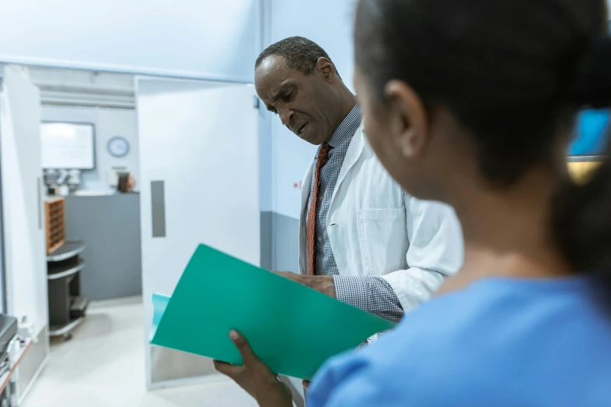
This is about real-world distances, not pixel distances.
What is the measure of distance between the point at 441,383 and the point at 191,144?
2.48m

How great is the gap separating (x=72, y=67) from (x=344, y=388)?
255 centimetres

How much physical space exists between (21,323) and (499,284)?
2.82 m

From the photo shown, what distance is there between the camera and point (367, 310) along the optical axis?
83 centimetres

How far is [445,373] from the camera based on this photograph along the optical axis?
10.4 inches

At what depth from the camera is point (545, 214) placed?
1.05ft

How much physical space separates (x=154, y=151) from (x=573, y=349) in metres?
2.53

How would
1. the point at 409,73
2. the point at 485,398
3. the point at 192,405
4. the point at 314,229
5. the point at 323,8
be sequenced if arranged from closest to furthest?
the point at 485,398, the point at 409,73, the point at 314,229, the point at 323,8, the point at 192,405

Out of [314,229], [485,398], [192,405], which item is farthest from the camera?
[192,405]

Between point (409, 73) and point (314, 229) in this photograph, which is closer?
point (409, 73)

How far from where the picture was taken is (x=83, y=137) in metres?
6.09

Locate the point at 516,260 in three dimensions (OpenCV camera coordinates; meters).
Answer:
(0.17, 0.05, 0.32)

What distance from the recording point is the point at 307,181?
1.29 metres

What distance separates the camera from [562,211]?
1.02ft

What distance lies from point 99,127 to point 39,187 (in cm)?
395

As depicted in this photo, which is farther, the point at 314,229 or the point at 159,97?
the point at 159,97

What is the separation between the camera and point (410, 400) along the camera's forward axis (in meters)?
0.27

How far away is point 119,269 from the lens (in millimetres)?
3996

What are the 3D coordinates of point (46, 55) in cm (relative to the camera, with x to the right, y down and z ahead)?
(-145, -83, 223)

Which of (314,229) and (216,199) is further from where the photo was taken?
(216,199)

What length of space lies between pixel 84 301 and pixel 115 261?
587 mm

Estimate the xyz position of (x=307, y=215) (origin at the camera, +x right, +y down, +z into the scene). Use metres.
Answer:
(0.00, 0.04, 1.25)

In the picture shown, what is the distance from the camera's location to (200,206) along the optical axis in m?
2.61
